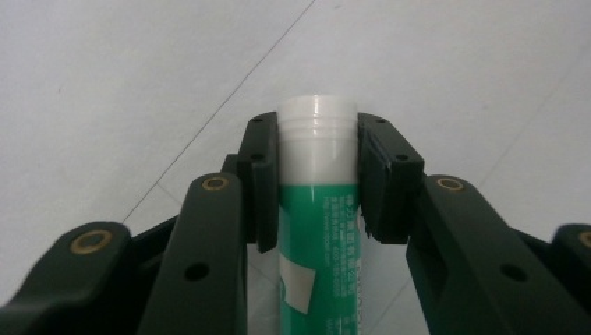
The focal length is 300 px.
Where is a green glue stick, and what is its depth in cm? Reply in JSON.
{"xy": [317, 117], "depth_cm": 8.6}
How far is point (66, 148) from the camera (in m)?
0.11
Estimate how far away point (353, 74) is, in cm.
11.5
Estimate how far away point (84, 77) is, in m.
0.12
